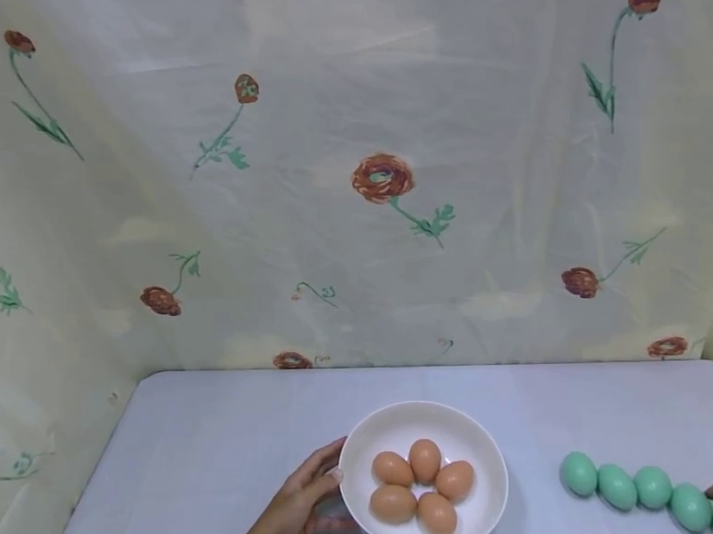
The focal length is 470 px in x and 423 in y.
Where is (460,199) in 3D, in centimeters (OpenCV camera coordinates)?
(13.0, -9.4, 58.0)

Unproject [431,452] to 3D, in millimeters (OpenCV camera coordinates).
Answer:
(100, 274, 639)

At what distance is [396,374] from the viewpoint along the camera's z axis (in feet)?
2.661

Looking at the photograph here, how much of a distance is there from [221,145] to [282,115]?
0.258 feet

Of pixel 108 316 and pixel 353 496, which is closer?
pixel 353 496

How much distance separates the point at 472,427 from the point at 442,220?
0.306 meters

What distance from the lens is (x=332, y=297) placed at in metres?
0.702

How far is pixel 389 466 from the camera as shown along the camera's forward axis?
62.4 cm

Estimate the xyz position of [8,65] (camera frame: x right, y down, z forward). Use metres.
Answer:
(-0.353, -0.227, 0.475)

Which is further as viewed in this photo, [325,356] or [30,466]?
[325,356]

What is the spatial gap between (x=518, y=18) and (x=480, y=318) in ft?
1.508

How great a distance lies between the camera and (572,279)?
664 millimetres

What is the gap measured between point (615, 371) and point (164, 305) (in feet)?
2.416

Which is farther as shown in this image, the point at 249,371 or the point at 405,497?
the point at 249,371

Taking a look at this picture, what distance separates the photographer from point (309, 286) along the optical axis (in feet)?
2.247

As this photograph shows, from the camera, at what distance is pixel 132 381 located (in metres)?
0.785

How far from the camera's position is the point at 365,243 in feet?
2.028

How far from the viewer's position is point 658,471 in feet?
2.044

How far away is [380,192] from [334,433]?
0.393 m

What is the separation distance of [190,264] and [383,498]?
0.425 metres

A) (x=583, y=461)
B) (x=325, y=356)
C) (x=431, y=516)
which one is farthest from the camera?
(x=325, y=356)

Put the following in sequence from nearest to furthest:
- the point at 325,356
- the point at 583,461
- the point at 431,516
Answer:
the point at 431,516 < the point at 583,461 < the point at 325,356

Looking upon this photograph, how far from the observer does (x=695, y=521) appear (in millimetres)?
584
